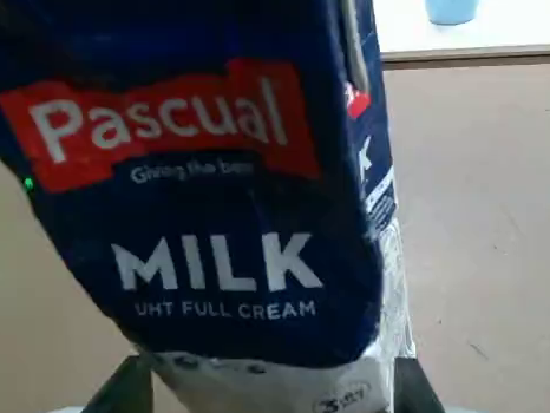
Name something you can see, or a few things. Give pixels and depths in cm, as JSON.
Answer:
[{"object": "milk carton", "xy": [217, 179], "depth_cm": 8.1}]

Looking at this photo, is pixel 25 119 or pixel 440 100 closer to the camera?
pixel 25 119

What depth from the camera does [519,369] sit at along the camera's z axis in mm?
195

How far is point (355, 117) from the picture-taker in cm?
9.0

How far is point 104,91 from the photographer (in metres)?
0.073

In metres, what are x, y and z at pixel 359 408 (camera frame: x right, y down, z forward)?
(0.021, 0.052, 0.115)

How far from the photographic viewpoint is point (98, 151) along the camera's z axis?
0.266 feet

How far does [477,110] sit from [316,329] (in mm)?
321

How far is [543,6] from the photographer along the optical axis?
47.3cm

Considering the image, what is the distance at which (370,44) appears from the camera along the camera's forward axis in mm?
93

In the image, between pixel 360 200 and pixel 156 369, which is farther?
pixel 156 369

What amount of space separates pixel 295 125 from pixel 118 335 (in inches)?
8.94

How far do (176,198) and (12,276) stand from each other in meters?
0.285

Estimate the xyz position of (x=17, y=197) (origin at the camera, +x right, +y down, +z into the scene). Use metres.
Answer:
(-0.217, -0.007, 0.397)

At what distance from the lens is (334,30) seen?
0.061 m

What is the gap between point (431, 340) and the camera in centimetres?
21.6

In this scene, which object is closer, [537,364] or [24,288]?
[537,364]

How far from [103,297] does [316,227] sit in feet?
0.174
